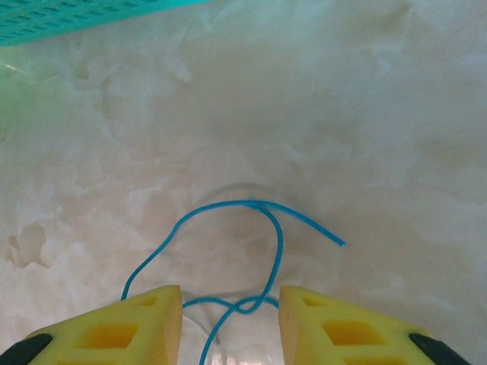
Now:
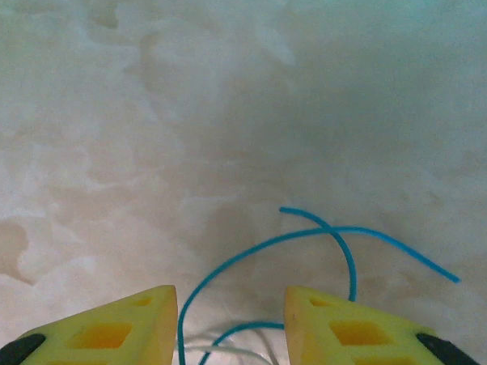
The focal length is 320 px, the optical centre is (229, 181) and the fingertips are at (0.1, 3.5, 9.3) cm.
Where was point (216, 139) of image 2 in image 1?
[147, 145]
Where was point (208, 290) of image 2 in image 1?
[148, 262]
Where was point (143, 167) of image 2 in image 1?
[106, 173]
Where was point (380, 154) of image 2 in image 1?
[252, 138]
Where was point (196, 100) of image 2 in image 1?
[134, 119]
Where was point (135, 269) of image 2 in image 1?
[105, 250]
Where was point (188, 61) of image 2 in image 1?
[128, 92]
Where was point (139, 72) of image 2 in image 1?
[101, 106]
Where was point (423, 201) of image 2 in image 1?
[287, 170]
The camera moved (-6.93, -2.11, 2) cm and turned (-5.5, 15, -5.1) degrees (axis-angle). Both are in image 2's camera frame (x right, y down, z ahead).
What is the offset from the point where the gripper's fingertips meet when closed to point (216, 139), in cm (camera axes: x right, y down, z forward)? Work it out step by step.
Same point in image 1: (147, 145)
Lens distortion: small
With the camera's turn undone = (147, 145) rotated by (5.5, -15, 5.1) degrees = (52, 95)
Disparity in x = 52 - 216 = -164 px
Pixels from centre = 52 - 229 = -177 px
Depth = (focal length * move right - pixels from centre * move ahead) / disparity = (320 * (-6.93) - (-177) * 2) / (-164) = (-2217.6 - (-354)) / (-164) = -1863.6 / (-164) = 11.4 cm
Right of the camera = (x - centre x) * depth / focal length = (216 - 229) * 11.4 / 320 = -0.5 cm
Down from the camera = (y - centre y) * depth / focal length = (139 - 181) * 11.4 / 320 = -1.5 cm
From the fingertips = (right, down, depth) - fingertips = (-0.5, -1.5, 11.4) - (0.1, 3.5, 9.3) = (-0.6, -5.0, 2.1) cm
Is that point where the fingertips would close? no
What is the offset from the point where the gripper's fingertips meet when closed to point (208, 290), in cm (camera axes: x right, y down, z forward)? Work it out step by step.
Same point in image 1: (148, 262)
Lens distortion: small
With the camera's turn undone = (148, 262) rotated by (5.5, -15, 5.1) degrees = (46, 225)
Disparity in x = 46 - 208 = -162 px
Pixels from centre = 46 - 229 = -183 px
Depth = (focal length * move right - pixels from centre * move ahead) / disparity = (320 * (-6.93) - (-183) * 2) / (-162) = (-2217.6 - (-366)) / (-162) = -1851.6 / (-162) = 11.4 cm
Right of the camera = (x - centre x) * depth / focal length = (208 - 229) * 11.4 / 320 = -0.7 cm
Down from the camera = (y - centre y) * depth / focal length = (290 - 181) * 11.4 / 320 = 3.9 cm
From the fingertips = (right, down, depth) - fingertips = (-0.7, 3.9, 11.4) - (0.1, 3.5, 9.3) = (-0.8, 0.4, 2.1) cm
Is that point where the fingertips would close? no
